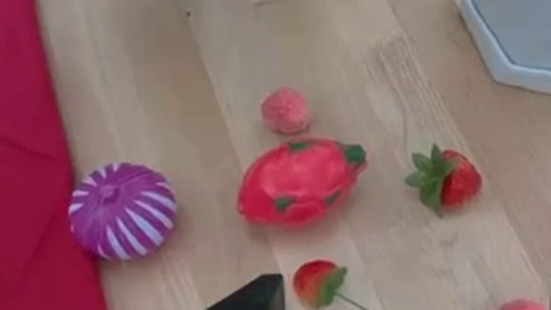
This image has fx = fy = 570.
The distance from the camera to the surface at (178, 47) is 41 cm.
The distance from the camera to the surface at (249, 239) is 34 cm.
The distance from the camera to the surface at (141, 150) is 37 cm.
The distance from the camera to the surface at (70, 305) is 32 cm.
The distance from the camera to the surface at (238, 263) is 33 cm.
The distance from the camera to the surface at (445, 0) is 41 cm.
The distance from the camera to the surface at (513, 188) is 34 cm.
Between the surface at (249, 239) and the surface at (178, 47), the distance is 15 cm.
